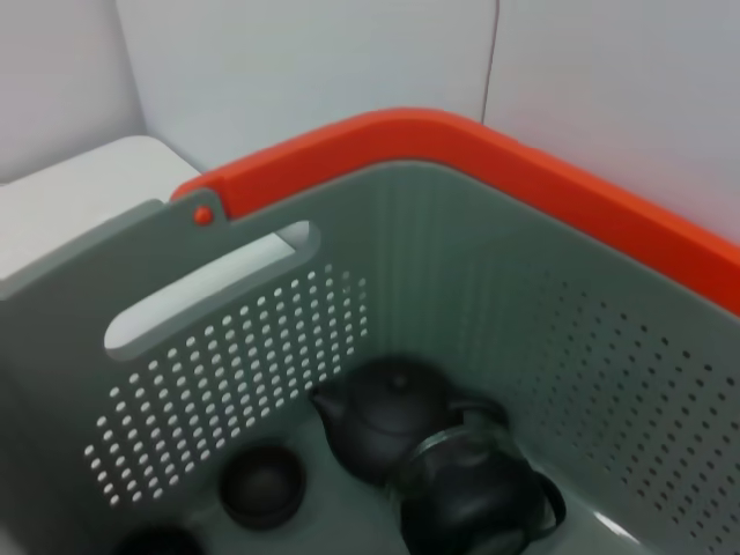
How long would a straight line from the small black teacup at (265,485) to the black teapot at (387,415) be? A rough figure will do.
approx 8 centimeters
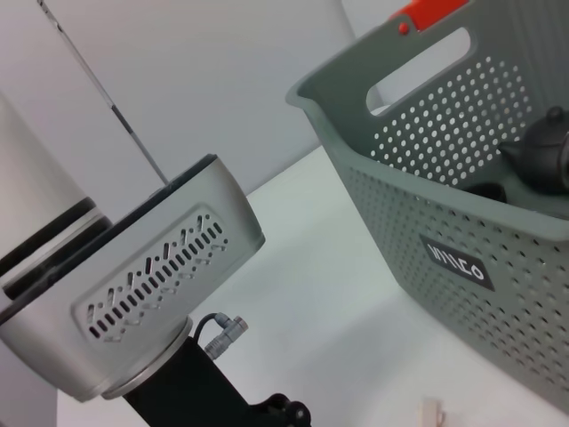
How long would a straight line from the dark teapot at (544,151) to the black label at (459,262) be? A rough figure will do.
approx 20 centimeters
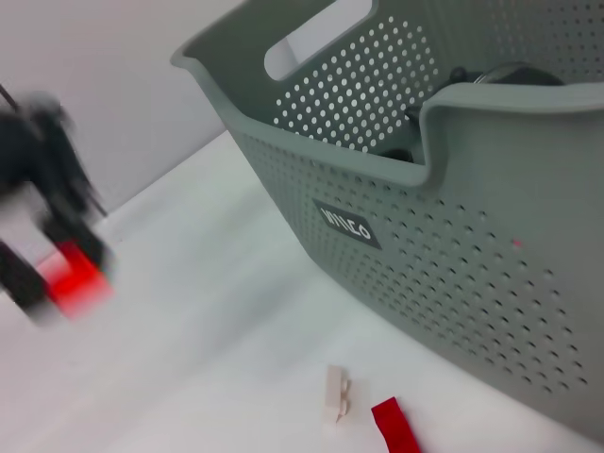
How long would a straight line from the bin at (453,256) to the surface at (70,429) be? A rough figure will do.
approx 36 centimeters
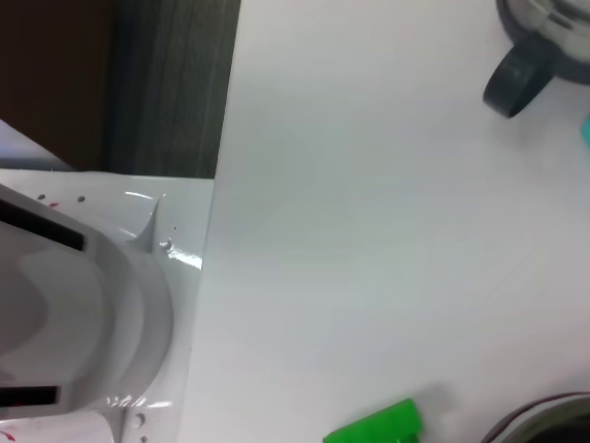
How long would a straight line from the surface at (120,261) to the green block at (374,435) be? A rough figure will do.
approx 59 centimeters
